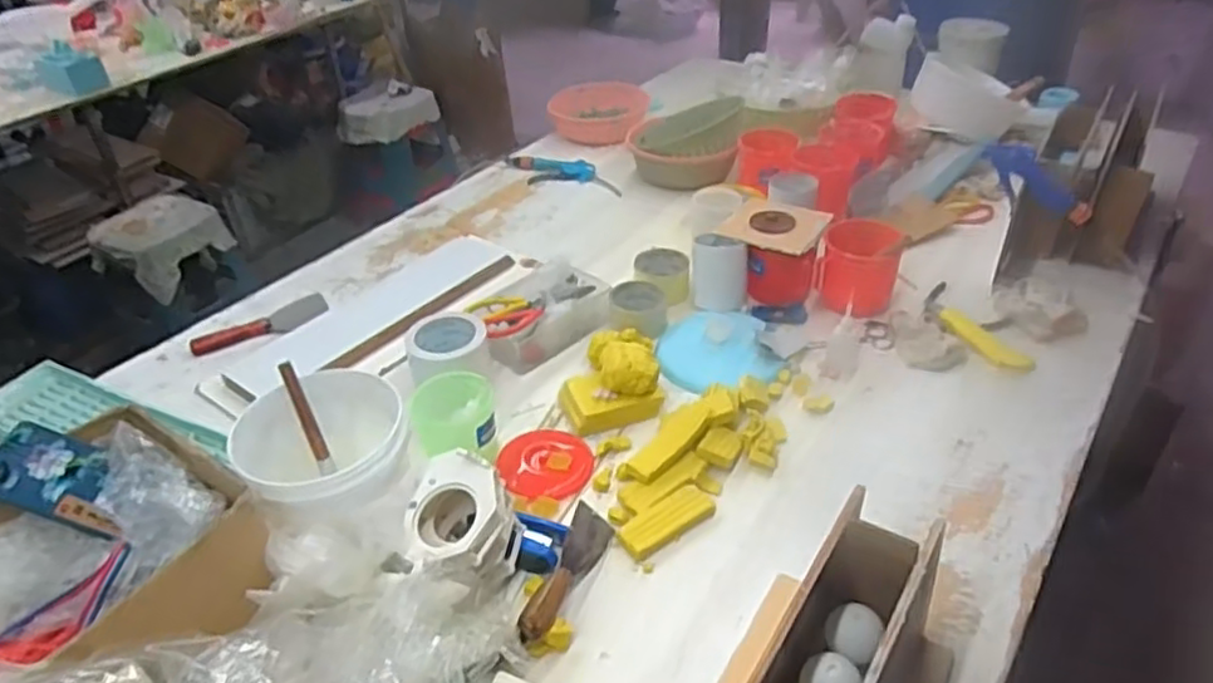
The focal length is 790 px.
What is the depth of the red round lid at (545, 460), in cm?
97.8
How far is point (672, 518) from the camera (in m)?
0.890
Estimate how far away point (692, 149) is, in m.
1.529
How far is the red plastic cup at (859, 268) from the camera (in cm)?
120.3
